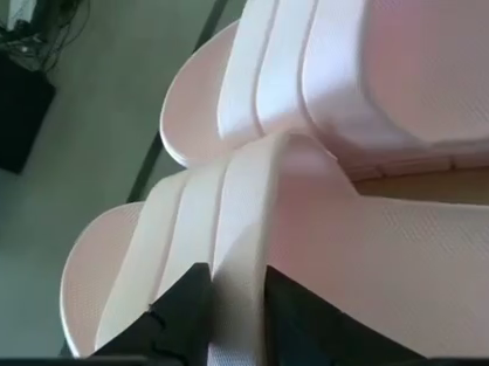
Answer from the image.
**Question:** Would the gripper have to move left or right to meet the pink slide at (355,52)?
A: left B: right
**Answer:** B

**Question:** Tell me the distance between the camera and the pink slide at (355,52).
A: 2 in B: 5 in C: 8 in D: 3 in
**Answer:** B

